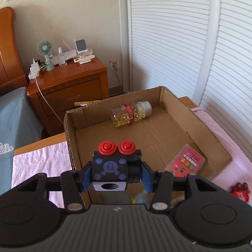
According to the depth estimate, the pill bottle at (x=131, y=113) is 12.6 inches from the camera.
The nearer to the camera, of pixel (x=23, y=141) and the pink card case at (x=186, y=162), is the pink card case at (x=186, y=162).
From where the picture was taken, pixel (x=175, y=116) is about 13.8 inches away.
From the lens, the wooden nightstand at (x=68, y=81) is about 28.7 inches away.
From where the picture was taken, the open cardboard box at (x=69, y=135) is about 10.2 inches away.
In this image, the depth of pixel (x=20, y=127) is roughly 20.4 inches.
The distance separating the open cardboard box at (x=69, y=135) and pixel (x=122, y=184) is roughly 6.8 inches.
